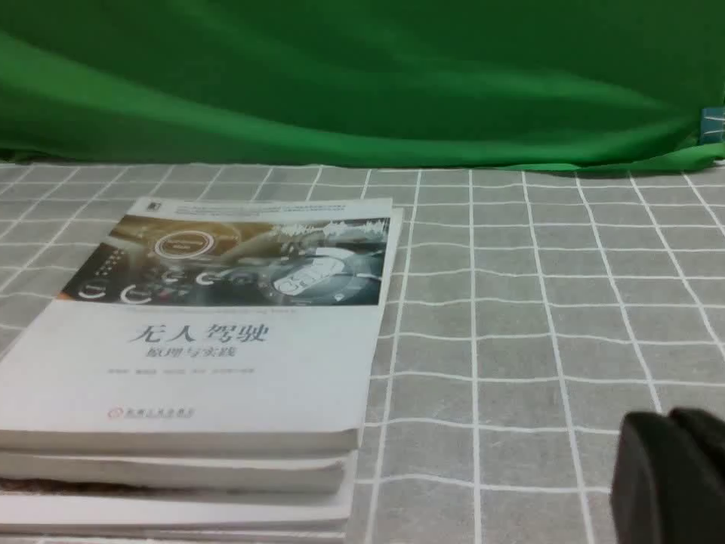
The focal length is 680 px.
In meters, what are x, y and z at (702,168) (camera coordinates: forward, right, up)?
(0.577, 0.295, 0.090)

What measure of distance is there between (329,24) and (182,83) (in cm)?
15.8

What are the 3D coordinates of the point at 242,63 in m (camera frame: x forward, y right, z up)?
(0.645, -0.109, 0.191)

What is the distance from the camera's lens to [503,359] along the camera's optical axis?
37.9 centimetres

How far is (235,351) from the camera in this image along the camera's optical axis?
369 millimetres

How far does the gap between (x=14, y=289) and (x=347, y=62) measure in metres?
0.329

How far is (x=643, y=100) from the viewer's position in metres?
0.593

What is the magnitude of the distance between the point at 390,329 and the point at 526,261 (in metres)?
0.120

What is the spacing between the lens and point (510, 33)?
23.06 inches

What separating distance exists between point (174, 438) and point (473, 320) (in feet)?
0.612

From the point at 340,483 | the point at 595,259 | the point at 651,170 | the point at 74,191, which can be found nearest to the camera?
the point at 340,483

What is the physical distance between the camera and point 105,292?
1.408ft

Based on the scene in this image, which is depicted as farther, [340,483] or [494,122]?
[494,122]

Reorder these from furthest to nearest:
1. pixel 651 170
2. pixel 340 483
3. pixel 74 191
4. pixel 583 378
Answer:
pixel 74 191 → pixel 651 170 → pixel 583 378 → pixel 340 483

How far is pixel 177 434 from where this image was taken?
1.040ft

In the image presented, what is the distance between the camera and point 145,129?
68.2cm

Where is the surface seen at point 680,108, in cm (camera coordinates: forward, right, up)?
(59.1, 28.1, 14.5)

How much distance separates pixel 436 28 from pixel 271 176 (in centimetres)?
19.9

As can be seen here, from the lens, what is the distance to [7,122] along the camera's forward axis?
0.706 meters

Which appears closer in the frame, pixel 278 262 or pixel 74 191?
pixel 278 262

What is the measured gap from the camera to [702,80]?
1.891 feet

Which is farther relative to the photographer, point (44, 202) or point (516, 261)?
point (44, 202)

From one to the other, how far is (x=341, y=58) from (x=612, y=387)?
40.1cm
